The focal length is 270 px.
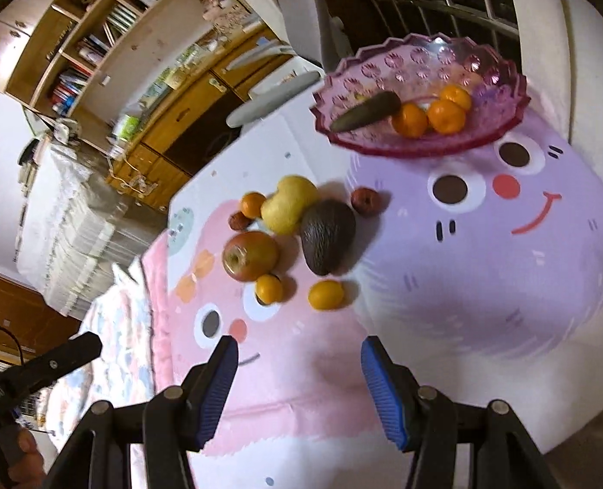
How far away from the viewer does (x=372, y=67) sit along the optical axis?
1.093 ft

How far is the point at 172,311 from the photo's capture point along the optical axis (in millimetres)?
428

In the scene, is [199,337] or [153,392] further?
[153,392]

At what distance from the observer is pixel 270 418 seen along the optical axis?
0.252m

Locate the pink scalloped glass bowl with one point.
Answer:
(506, 109)

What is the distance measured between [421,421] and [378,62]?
17.34 inches

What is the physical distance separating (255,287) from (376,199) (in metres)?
0.172

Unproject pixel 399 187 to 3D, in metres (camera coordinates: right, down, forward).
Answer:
(0.111, -0.068, 0.285)

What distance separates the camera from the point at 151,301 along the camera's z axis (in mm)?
729

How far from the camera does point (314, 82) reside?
0.491 meters

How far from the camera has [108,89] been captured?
3.789ft

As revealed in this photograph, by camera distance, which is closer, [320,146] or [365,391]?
[365,391]

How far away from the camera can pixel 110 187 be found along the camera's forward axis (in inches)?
49.79

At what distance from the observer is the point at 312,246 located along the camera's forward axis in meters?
0.262

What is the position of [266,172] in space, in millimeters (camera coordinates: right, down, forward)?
(-58, -121, 428)

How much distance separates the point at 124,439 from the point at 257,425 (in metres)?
0.254

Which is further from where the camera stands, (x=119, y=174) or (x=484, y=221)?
(x=119, y=174)

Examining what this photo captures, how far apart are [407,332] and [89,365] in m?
1.419
